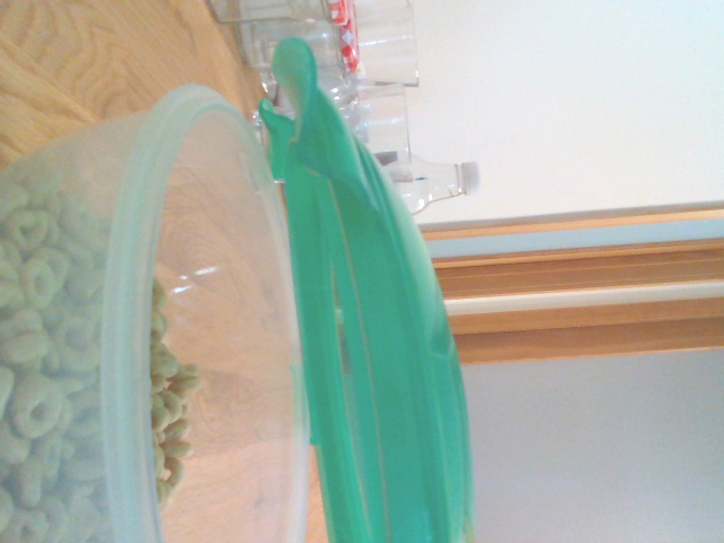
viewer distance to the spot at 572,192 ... 138.9 cm
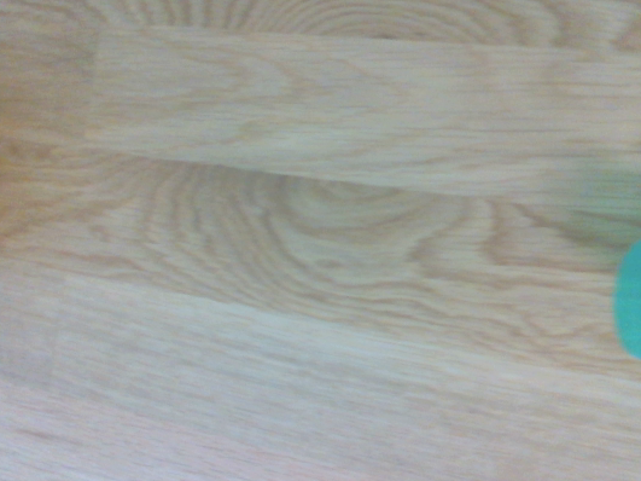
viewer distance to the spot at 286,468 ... 26.8 cm
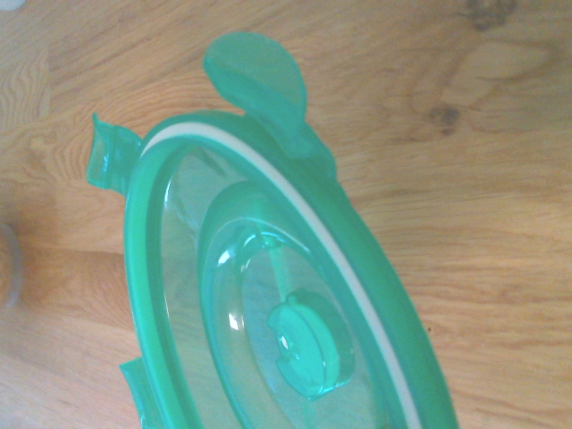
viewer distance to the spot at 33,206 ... 41.4 cm
